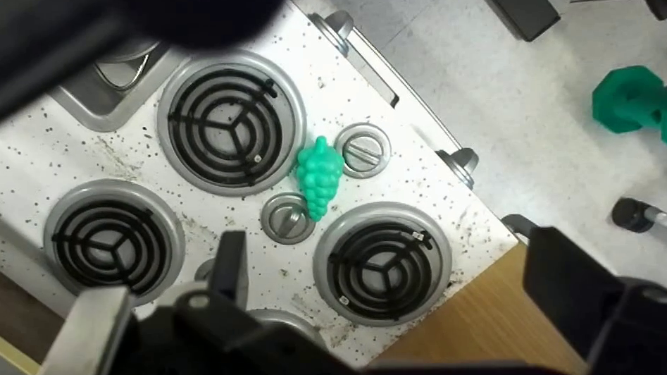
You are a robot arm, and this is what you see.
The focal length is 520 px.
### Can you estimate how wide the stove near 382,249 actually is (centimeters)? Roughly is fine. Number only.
13

